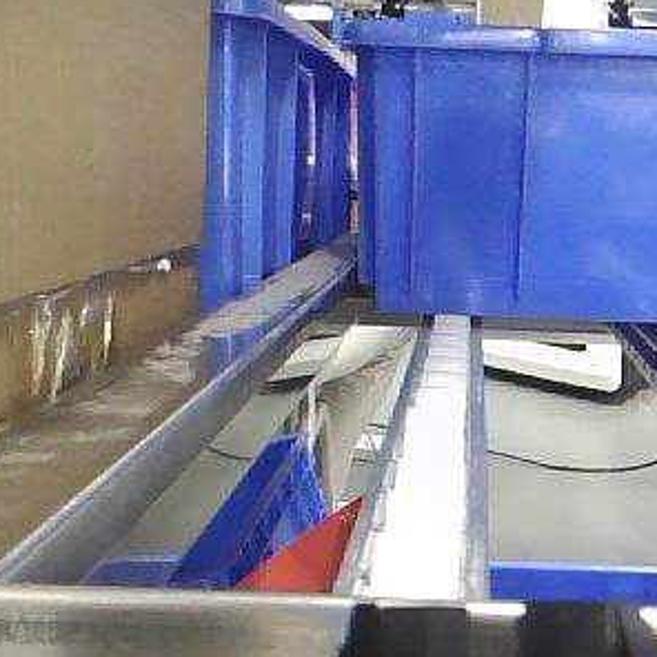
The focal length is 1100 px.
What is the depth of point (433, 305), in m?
0.709
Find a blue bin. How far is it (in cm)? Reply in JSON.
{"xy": [613, 176], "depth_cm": 66.8}
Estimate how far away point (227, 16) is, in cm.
66.3
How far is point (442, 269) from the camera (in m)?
0.700
